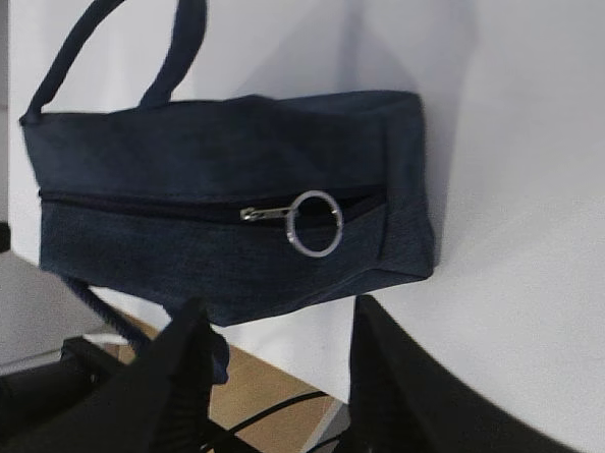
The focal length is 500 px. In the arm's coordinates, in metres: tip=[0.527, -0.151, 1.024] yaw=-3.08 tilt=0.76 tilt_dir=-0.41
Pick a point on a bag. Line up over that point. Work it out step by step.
Bag: at (262, 206)
Where the gripper would land: (529, 231)
Gap right in the image ≈ -0.076 m
Gap up in the image ≈ 0.023 m
Image right, in the arm's axes = (cos(yaw), sin(yaw)) = (cos(-3.08), sin(-3.08)) = (-0.998, -0.062)
Image up, in the arm's axes = (-sin(yaw), cos(yaw)) = (0.062, -0.998)
Move = gap right · image right + gap up · image up = -0.076 · (-0.998, -0.062) + 0.023 · (0.062, -0.998) = (0.077, -0.018) m
Goal = tip + move = (0.527, -0.151) + (0.077, -0.018) = (0.604, -0.169) m
Length of the move = √(0.077² + (-0.018)²) = 0.079 m
Lined up before moving (within 0.02 m)? 0.079 ≥ 0.02, so no
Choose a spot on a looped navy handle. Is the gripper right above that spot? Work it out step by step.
Looped navy handle: at (189, 27)
Where the gripper would land: (529, 231)
Gap right in the image ≈ -0.109 m
Gap up in the image ≈ 0.104 m
Image right, in the arm's axes = (cos(yaw), sin(yaw)) = (cos(-3.08), sin(-3.08)) = (-0.998, -0.062)
Image up, in the arm's axes = (-sin(yaw), cos(yaw)) = (0.062, -0.998)
Move = gap right · image right + gap up · image up = -0.109 · (-0.998, -0.062) + 0.104 · (0.062, -0.998) = (0.115, -0.097) m
Goal = tip + move = (0.527, -0.151) + (0.115, -0.097) = (0.642, -0.248) m
Length of the move = √(0.115² + (-0.097)²) = 0.150 m
Lined up (within 0.02 m)? 0.150 ≥ 0.02, so no
